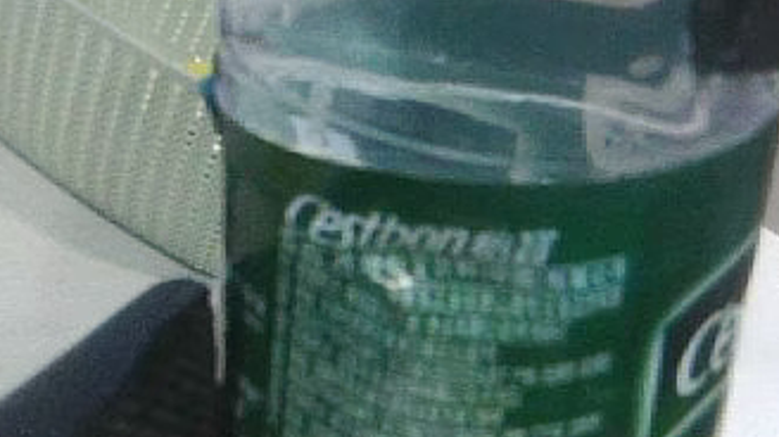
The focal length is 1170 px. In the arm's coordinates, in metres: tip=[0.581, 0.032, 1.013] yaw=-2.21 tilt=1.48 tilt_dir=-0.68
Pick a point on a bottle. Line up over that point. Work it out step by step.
Bottle: pixel (480, 404)
Going straight down, the gripper lands at: (573, 363)
Offset right in the image ≈ -0.013 m
Offset up in the image ≈ -0.021 m
Image right, in the arm's axes = (cos(yaw), sin(yaw)) = (cos(-2.21), sin(-2.21)) = (-0.597, -0.803)
Image up, in the arm's axes = (-sin(yaw), cos(yaw)) = (0.803, -0.597)
Move = offset right * image right + offset up * image up = -0.013 * (-0.597, -0.803) + (-0.021) * (0.803, -0.597) = (-0.009, 0.023) m
New position = tip + move = (0.581, 0.032) + (-0.009, 0.023) = (0.572, 0.055) m
Distance to move = sqrt((-0.009)^2 + 0.023^2) = 0.025 m
Lined up before moving (within 0.02 m)? 0.025 >= 0.02, so no
